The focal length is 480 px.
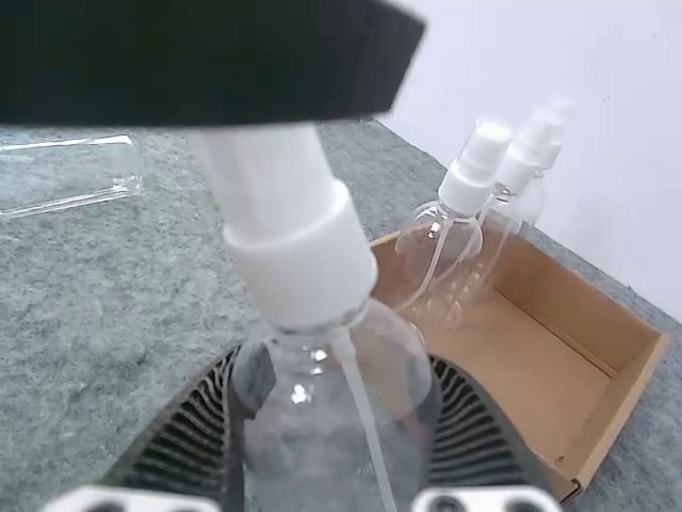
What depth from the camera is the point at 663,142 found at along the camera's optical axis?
412 mm

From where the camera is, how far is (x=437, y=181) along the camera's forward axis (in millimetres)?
539

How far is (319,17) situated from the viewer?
0.188ft

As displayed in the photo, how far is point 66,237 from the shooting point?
30.2cm

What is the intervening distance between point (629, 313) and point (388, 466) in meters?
0.30

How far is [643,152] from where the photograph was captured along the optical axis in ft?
1.39

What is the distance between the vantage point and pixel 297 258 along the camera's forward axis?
0.07 metres

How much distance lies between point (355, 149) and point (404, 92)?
0.10 meters

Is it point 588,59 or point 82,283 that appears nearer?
point 82,283

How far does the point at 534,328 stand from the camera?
0.38m

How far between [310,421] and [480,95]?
1.598ft

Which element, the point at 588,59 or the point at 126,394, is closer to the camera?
the point at 126,394

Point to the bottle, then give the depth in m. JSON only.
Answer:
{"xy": [320, 448], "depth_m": 0.093}

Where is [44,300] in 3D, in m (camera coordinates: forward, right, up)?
(0.261, -0.166, -0.023)

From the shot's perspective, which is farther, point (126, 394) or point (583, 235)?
point (583, 235)

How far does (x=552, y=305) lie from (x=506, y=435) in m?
0.30

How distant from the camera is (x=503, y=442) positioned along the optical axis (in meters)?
0.09

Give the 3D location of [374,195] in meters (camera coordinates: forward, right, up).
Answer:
(0.479, 0.023, 0.061)
